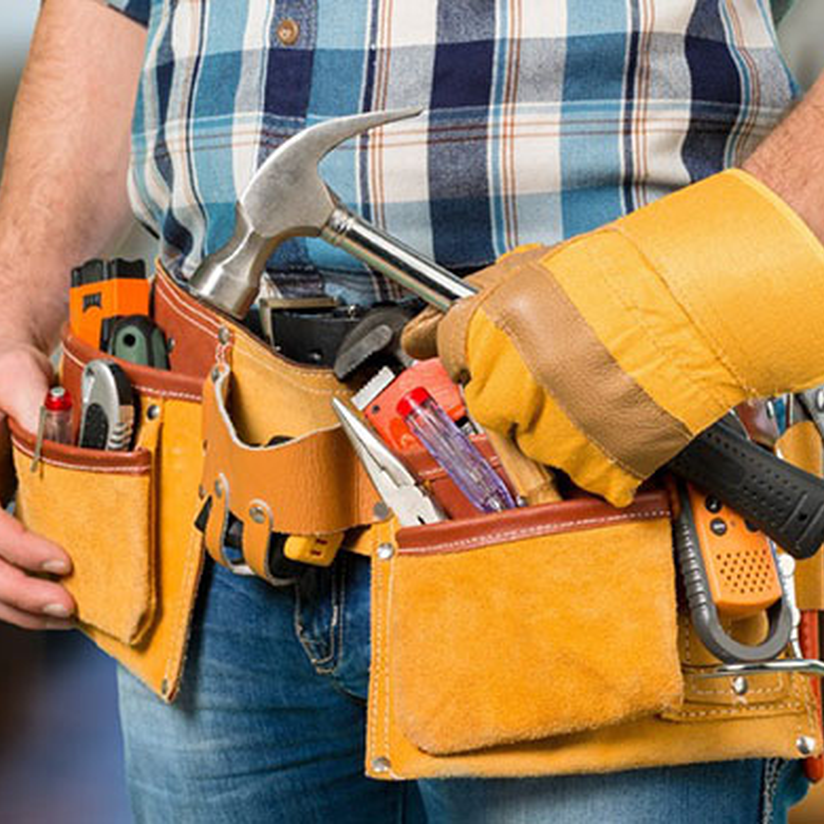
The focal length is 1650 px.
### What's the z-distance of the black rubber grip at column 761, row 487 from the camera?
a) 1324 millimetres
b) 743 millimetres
b

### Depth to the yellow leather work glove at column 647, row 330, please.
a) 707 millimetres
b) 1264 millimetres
a

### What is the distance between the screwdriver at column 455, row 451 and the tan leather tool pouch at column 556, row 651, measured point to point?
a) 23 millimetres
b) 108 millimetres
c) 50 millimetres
b

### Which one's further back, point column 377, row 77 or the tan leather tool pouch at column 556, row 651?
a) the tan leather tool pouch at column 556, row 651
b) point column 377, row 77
b

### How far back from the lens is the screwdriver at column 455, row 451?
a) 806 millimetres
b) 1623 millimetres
a

